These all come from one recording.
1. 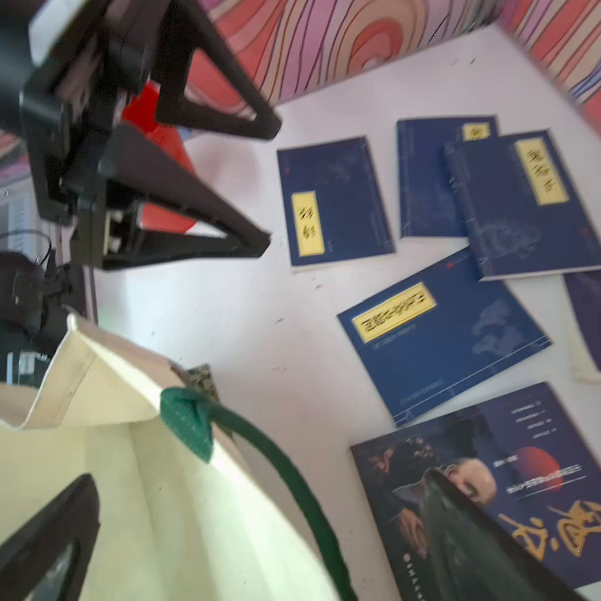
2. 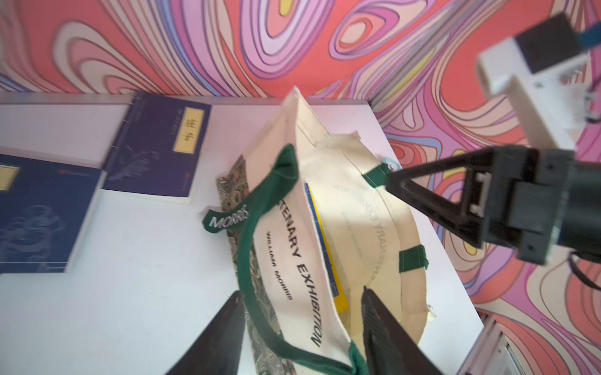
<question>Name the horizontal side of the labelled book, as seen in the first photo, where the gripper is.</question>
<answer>left</answer>
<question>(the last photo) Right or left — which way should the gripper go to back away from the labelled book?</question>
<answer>right</answer>
